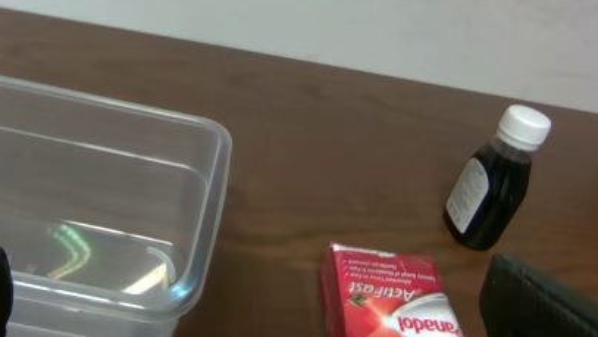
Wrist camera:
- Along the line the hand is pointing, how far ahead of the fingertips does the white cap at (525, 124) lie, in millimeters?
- 224 mm
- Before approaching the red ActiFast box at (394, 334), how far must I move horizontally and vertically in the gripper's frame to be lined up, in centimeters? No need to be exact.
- 8 cm to the right, then 14 cm down
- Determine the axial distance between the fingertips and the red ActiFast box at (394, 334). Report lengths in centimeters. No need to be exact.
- 11 cm
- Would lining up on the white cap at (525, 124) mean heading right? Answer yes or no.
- yes
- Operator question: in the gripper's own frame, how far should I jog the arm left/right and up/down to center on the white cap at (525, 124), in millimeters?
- 191 mm to the right, then 71 mm down
